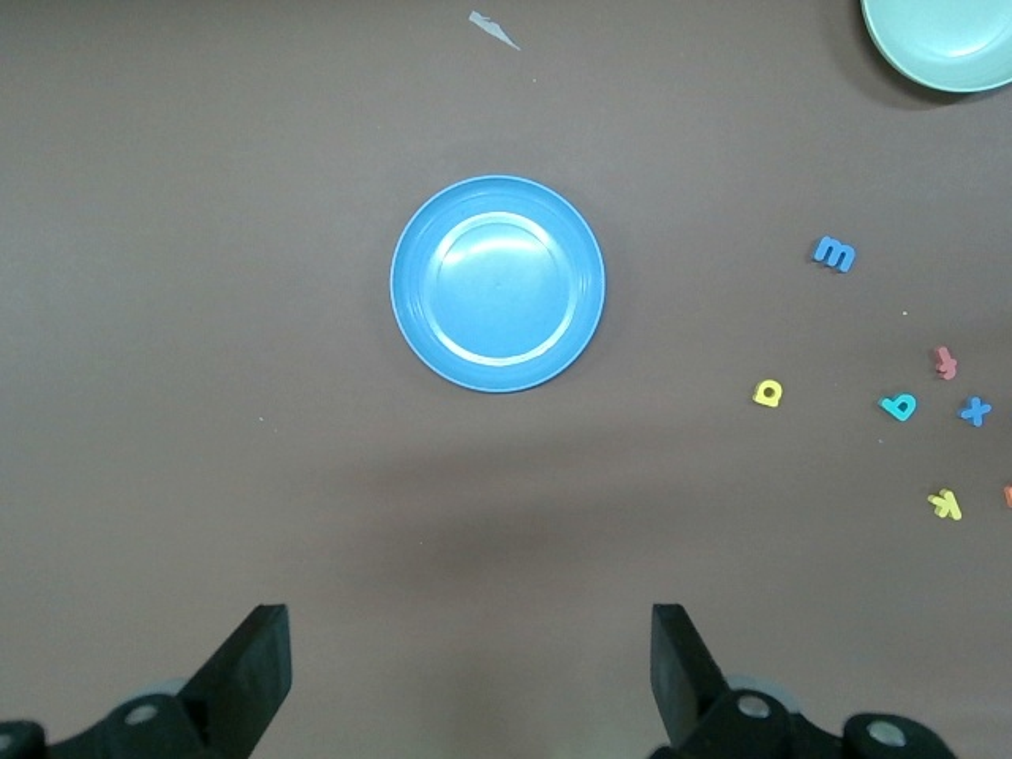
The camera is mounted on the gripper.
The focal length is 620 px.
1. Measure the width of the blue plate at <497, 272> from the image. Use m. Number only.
0.198
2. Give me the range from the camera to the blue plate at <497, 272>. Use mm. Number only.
584
